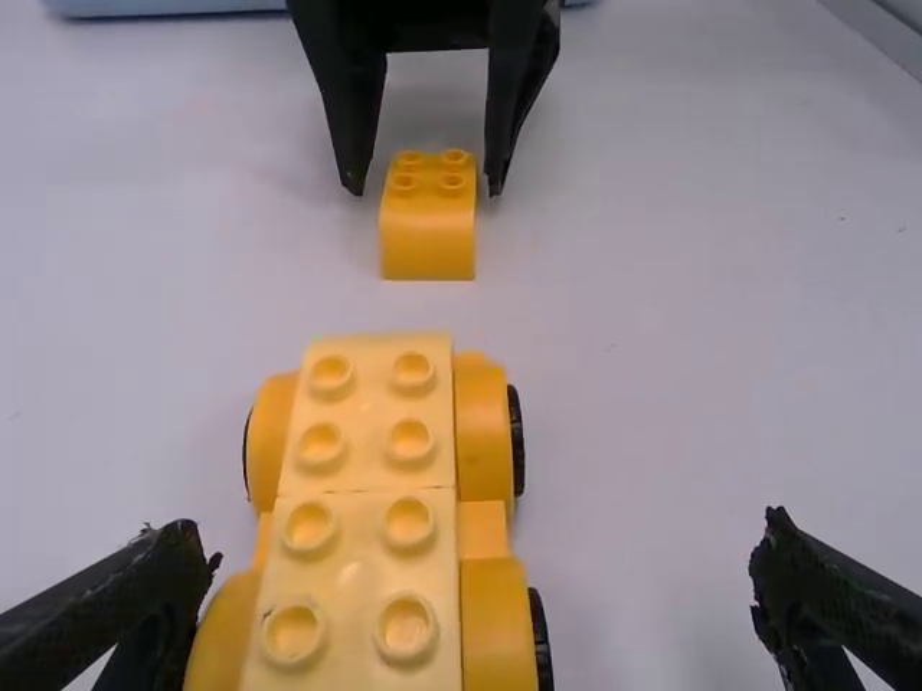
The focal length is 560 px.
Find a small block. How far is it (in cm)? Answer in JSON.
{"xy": [428, 229], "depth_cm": 18.4}
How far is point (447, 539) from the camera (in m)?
0.09
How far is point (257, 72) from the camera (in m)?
0.31
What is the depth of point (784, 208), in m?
0.22
